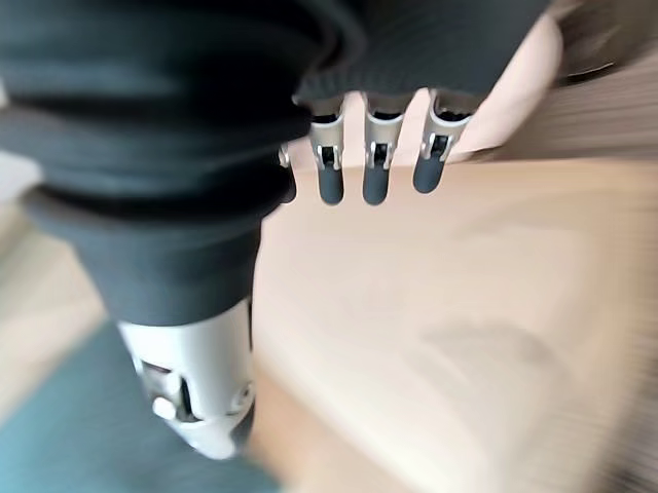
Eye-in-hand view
The vector from the surface at (16,71) to the surface at (499,413) has a length of 24 centimeters.
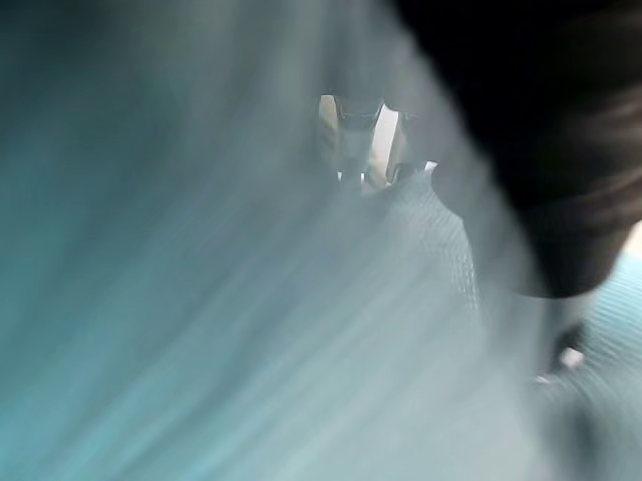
The vector from the surface at (145,247) to the surface at (40,105) has a length of 3 centimeters.
